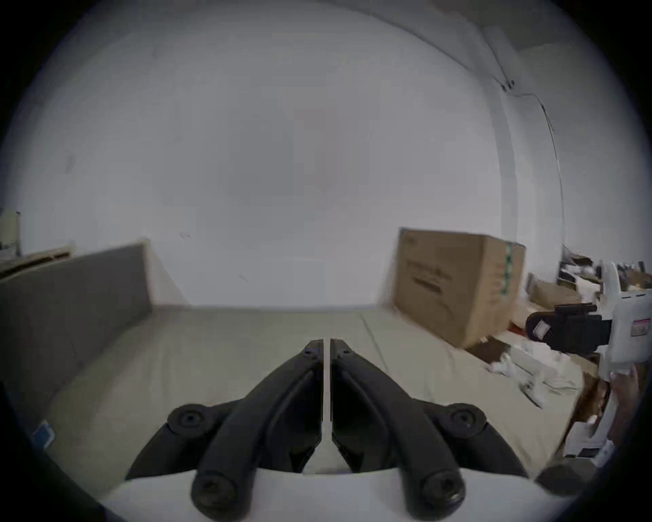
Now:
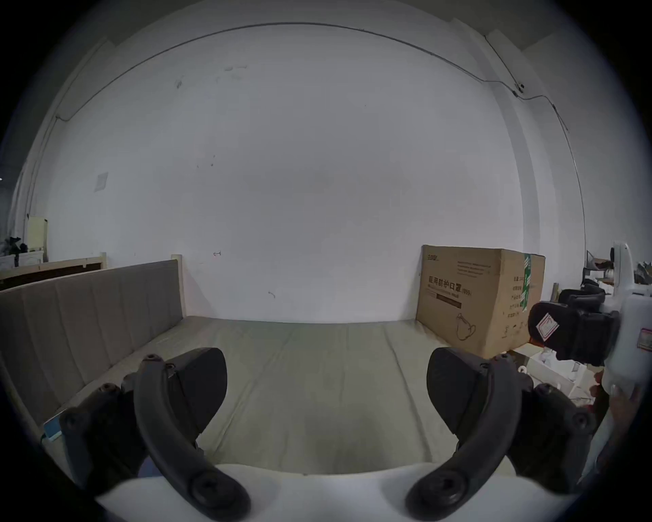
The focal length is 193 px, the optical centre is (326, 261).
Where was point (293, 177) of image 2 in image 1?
[268, 153]
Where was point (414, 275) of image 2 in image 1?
[392, 259]
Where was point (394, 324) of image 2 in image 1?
[372, 309]
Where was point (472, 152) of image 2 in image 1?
[456, 139]
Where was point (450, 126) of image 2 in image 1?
[435, 112]
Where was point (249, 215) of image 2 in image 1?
[219, 193]
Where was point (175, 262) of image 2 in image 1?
[142, 246]
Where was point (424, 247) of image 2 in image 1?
[402, 230]
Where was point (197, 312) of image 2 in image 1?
[165, 299]
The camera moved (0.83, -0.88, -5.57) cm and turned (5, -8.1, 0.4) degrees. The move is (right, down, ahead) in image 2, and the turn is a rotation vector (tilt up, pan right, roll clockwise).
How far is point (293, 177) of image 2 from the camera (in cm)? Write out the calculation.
In image 1: (268, 153)
Lens distortion: too large to triangulate
Depth ~ 102.4 cm
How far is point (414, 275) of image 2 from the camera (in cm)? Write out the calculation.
In image 1: (392, 259)
Lens distortion: too large to triangulate
Depth ~ 116.2 cm
